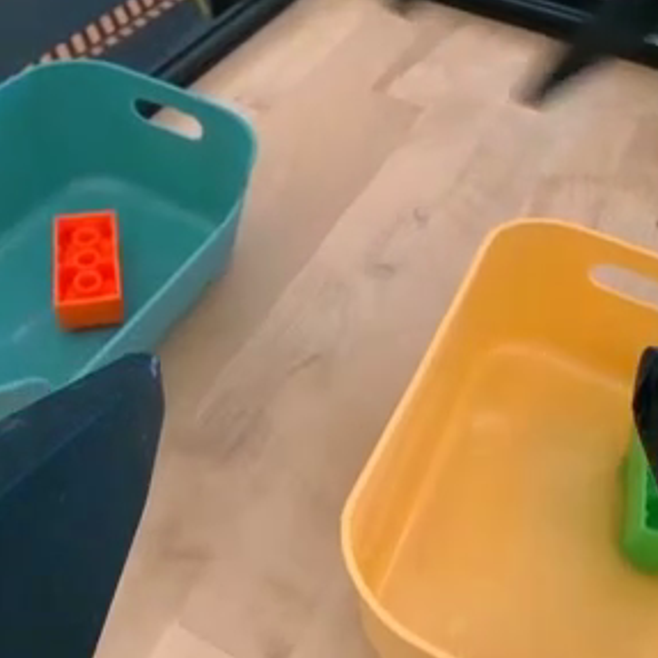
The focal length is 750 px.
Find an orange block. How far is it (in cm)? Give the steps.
Location: (88, 244)
Opposite edges: (53, 273), (120, 268)
Apparent size = √((120 - 53)² + (273 - 268)²) = 67 px
Physical size ≈ 3.3 cm
Depth = focal length · physical size / apparent size = 750 · 3.3 / 67 = 36.9 cm
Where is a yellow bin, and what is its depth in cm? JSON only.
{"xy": [496, 578], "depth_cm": 30.5}
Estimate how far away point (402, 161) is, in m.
0.50
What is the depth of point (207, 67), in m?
0.55
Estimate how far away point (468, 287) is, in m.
0.31
